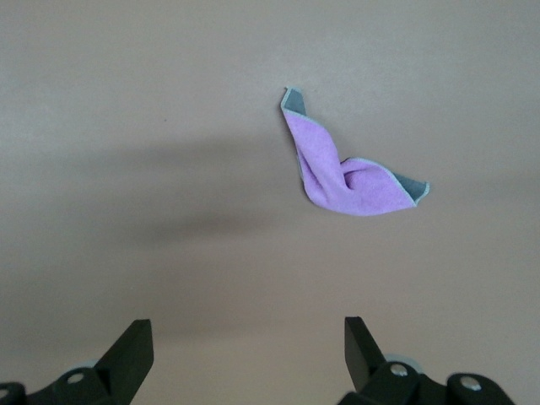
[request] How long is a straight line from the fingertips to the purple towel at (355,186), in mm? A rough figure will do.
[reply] Roughly 317mm.
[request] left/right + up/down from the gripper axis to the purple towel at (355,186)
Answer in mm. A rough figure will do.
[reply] 127mm to the right, 51mm up.
